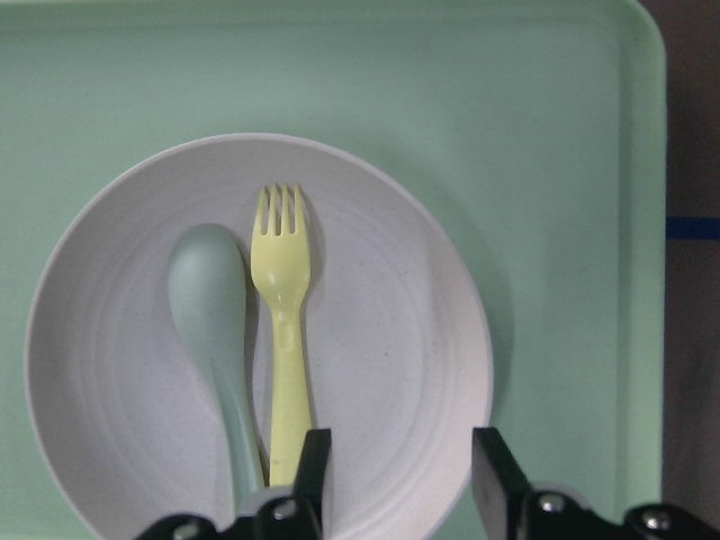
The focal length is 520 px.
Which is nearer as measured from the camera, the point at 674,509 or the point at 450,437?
the point at 674,509

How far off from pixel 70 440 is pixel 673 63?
0.32m

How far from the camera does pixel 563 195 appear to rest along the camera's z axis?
235mm

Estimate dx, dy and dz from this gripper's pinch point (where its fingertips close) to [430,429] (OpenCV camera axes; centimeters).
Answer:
(1.9, 1.4, 7.7)

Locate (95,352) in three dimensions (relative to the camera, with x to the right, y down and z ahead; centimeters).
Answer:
(-12.4, 3.8, 24.3)

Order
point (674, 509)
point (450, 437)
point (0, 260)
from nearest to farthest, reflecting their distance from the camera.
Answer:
point (674, 509)
point (450, 437)
point (0, 260)

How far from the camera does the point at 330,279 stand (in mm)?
238

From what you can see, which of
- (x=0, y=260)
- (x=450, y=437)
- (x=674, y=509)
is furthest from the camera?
(x=0, y=260)

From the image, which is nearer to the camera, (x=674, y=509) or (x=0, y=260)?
(x=674, y=509)

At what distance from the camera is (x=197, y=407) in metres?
0.25

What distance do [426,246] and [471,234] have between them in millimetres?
31

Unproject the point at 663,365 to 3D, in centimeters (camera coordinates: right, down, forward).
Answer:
(13.2, 4.1, 22.9)

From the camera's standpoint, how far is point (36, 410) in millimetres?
223

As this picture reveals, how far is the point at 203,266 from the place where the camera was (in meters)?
0.23

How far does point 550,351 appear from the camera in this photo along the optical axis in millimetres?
236

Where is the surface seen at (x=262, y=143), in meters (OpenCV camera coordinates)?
(-0.041, -0.053, 0.216)

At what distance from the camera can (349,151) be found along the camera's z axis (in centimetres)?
24.2

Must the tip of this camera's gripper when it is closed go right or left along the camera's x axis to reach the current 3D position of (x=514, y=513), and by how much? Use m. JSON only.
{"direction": "right", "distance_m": 0.022}

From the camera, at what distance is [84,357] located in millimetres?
241

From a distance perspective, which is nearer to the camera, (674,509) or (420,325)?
(674,509)

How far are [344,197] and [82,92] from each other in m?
0.14

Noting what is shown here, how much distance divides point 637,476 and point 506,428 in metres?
0.06

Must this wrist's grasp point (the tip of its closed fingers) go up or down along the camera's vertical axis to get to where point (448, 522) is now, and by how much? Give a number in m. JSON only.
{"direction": "down", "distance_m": 0.057}

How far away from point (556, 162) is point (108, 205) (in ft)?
0.65

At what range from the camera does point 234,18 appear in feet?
0.80

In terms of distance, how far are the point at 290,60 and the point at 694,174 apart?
190 mm

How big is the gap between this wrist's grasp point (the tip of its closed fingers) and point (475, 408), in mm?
67
